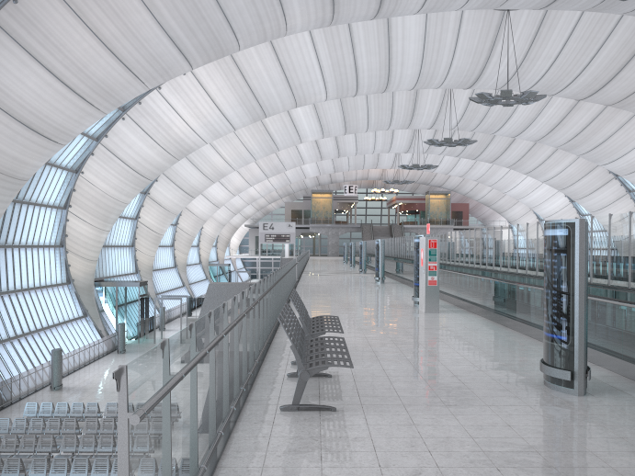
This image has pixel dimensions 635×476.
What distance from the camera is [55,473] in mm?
21498

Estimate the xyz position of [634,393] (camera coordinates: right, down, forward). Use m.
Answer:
(3.43, 1.68, 8.72)

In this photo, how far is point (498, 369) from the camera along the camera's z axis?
1040cm

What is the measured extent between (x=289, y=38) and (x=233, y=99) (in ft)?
18.0

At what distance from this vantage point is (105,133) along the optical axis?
45584 mm

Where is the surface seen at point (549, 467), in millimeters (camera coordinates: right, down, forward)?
(1657, 1640, 5782)

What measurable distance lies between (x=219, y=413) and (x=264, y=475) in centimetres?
145

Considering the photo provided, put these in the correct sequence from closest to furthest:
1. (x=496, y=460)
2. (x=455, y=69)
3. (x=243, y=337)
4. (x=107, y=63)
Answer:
(x=496, y=460), (x=243, y=337), (x=107, y=63), (x=455, y=69)

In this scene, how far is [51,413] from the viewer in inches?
1147

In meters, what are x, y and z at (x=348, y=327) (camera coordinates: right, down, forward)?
(0.61, 1.74, 15.75)

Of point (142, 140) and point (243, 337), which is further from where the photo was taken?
point (142, 140)

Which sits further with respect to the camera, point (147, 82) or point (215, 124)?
point (215, 124)

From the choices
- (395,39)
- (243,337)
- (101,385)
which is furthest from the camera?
(395,39)

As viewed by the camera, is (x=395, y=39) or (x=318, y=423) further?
(x=395, y=39)

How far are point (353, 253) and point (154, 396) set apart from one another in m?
56.8

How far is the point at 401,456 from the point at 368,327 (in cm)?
969

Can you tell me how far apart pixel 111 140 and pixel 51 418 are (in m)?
22.8

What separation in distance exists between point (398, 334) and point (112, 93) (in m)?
21.4

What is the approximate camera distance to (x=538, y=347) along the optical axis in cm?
1271

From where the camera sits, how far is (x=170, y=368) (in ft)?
15.0

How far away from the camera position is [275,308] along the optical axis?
1595cm

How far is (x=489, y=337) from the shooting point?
46.3 feet

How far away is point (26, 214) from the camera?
136 ft
